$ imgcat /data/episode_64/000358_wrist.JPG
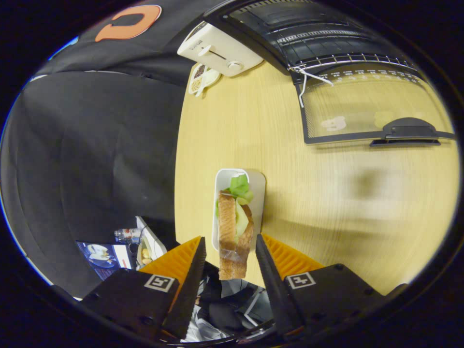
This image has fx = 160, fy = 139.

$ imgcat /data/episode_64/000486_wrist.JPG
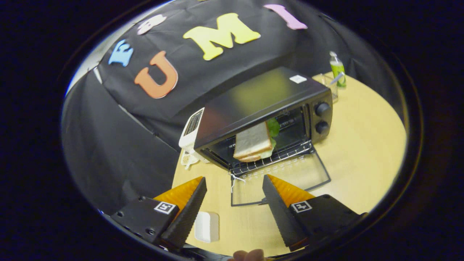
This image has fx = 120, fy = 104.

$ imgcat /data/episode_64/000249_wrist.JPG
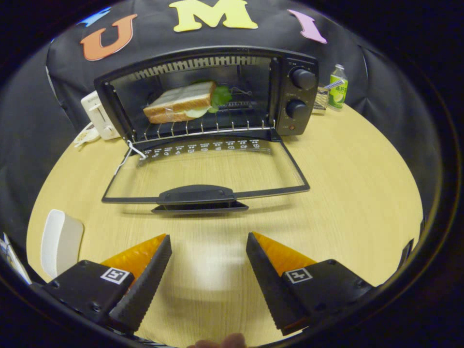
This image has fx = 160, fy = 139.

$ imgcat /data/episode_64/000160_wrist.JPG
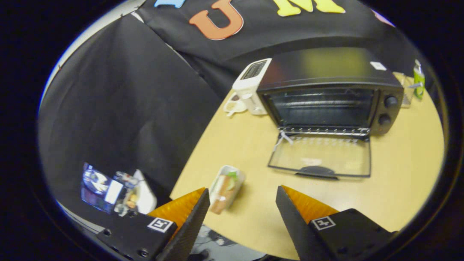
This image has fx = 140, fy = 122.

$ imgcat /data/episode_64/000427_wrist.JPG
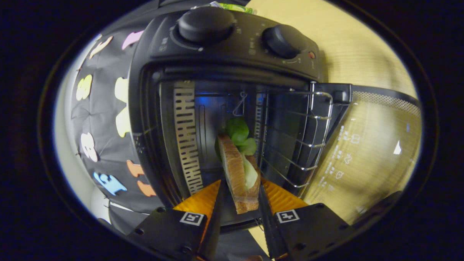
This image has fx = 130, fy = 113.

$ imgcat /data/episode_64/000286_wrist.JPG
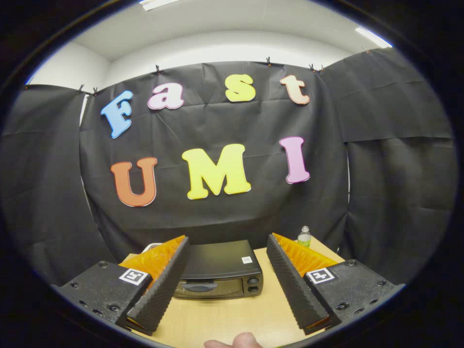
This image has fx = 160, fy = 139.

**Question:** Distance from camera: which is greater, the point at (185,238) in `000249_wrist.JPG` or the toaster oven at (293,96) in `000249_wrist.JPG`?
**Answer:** the toaster oven at (293,96) in `000249_wrist.JPG`

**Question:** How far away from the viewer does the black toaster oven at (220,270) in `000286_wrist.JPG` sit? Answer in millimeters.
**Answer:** 378 millimetres

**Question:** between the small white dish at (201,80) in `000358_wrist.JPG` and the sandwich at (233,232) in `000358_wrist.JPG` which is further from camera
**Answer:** the small white dish

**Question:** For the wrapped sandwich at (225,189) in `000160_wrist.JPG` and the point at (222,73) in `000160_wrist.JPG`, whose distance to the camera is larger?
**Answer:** the point at (222,73) in `000160_wrist.JPG`

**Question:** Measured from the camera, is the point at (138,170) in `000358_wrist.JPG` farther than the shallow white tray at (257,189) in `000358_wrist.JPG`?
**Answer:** yes

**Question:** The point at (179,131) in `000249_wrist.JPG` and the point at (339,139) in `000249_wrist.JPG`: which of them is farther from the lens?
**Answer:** the point at (339,139) in `000249_wrist.JPG`

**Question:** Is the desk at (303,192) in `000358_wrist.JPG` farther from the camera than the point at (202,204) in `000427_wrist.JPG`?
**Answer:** yes

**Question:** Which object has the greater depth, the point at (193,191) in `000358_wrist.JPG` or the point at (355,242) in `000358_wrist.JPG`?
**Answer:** the point at (193,191) in `000358_wrist.JPG`

